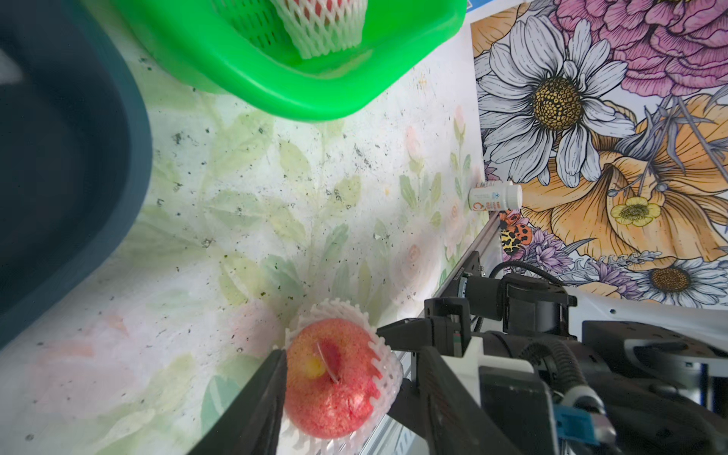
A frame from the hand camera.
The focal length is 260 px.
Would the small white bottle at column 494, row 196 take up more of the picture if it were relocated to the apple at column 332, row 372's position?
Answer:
yes
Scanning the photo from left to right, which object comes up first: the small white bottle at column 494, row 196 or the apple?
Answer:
the apple
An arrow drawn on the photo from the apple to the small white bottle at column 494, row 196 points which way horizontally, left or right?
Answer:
right
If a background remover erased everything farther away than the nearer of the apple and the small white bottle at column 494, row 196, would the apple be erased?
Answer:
no
